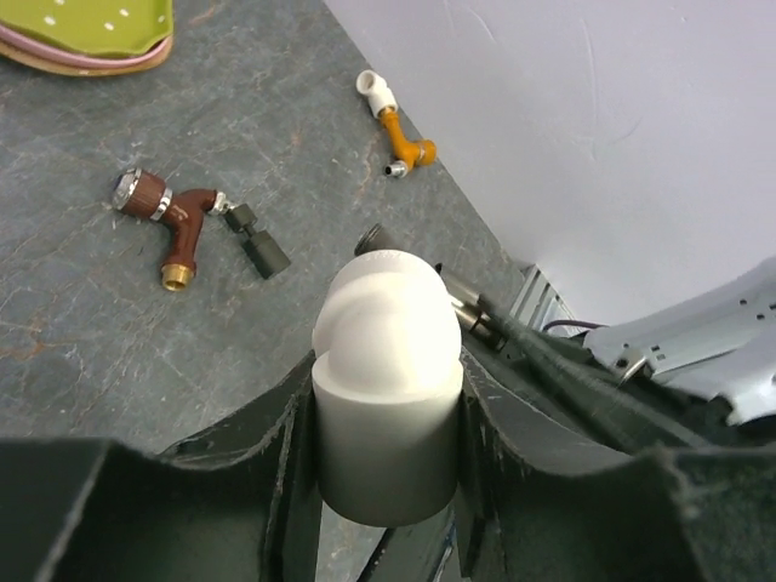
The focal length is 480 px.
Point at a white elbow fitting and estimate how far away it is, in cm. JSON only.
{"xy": [386, 334], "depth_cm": 10.7}
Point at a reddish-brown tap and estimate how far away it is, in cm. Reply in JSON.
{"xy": [143, 197], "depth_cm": 37.1}
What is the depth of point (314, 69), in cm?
65.5
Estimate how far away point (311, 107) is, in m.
0.613
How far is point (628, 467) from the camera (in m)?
0.038
